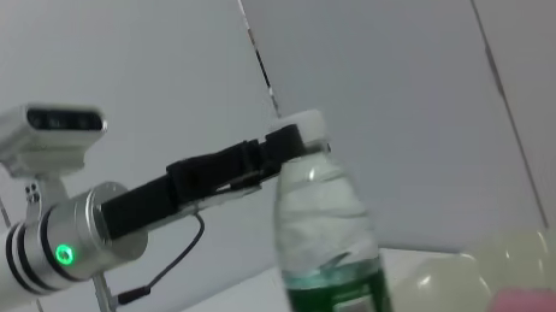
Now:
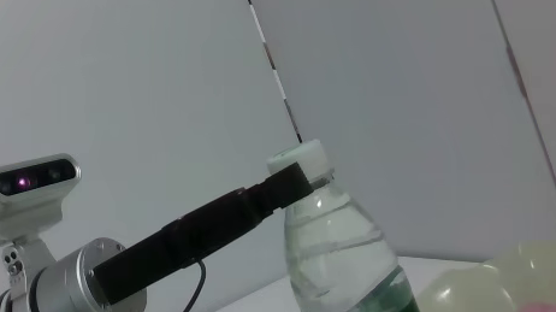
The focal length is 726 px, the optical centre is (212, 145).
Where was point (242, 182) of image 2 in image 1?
hidden
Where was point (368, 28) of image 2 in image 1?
[354, 25]
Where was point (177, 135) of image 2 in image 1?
[165, 127]
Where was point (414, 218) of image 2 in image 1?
[394, 210]
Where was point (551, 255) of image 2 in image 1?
[525, 245]
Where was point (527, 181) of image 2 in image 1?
[503, 175]
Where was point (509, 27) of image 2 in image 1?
[489, 27]
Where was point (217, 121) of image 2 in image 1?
[204, 113]
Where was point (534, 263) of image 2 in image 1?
[509, 251]
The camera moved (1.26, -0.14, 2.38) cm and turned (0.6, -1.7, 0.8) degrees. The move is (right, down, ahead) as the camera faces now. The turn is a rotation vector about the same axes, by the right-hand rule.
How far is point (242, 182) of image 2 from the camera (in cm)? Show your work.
Match in image 1: hidden, so can't triangulate
Depth by eye ≈ 99.3 cm
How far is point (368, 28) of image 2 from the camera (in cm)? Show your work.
Match in image 1: (354, 25)
Lens distortion: small
Corrected for the turn = (354, 25) rotated by (-0.6, 1.7, -0.8) degrees = (375, 30)
Disparity in x = 375 - 368 = 7 px, too small to triangulate
Depth by eye ≈ 80.5 cm
